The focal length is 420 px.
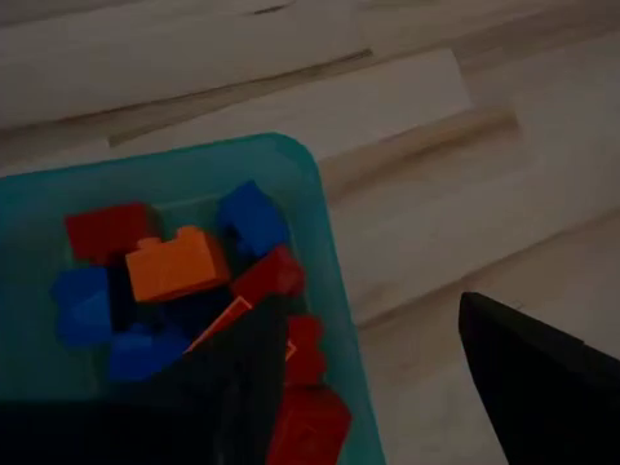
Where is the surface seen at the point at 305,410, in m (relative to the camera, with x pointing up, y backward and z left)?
(-0.075, -0.175, 0.002)

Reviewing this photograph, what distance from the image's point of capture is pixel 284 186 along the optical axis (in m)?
0.201

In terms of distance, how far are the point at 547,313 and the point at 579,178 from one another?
9.1cm

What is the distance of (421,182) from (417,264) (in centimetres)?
4.8

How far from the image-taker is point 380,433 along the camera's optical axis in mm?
228

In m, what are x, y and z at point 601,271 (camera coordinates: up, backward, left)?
(-0.026, -0.257, -0.189)

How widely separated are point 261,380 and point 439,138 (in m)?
0.208

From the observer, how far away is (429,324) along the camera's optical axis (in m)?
0.237

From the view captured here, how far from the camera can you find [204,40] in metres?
0.234

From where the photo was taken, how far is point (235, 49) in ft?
0.773

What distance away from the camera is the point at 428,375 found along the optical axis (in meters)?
0.235

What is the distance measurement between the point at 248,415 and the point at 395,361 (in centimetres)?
17.4

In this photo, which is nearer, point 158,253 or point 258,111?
point 158,253

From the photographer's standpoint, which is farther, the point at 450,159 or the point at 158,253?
the point at 450,159

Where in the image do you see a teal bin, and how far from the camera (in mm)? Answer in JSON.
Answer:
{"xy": [326, 246], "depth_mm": 175}

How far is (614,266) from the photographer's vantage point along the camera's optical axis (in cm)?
25.9

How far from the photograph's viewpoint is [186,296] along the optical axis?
188mm
